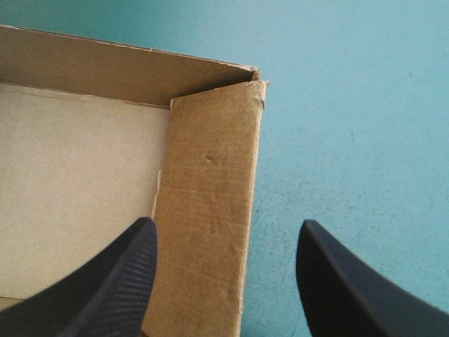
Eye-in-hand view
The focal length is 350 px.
### Please say if the box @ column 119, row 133 is on the left or right of the tool.
Left.

### Forward gap along the gripper's axis between gripper tips and the box?
Around 19.3 centimeters.

